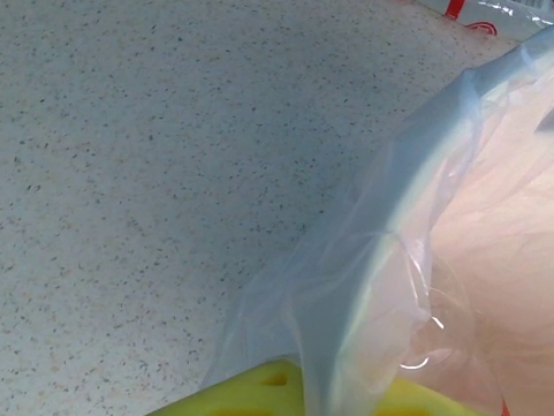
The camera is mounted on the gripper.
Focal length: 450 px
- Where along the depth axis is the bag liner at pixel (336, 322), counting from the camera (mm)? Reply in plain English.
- The bag liner at pixel (336, 322) sits 73 mm from the camera.
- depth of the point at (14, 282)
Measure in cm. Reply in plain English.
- The distance from the camera to the point at (14, 282) is 34 cm.
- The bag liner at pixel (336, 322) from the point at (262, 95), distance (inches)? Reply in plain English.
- Measured point to point, the bag liner at pixel (336, 322) and the point at (262, 95) are 15 in apart.
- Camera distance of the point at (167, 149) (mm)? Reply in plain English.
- Seen from the camera, the point at (167, 149) lies at a depth of 396 mm.
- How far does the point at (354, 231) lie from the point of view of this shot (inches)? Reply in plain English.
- The estimated depth of the point at (354, 231) from the camera is 3 in.
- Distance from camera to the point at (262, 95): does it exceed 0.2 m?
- Yes.
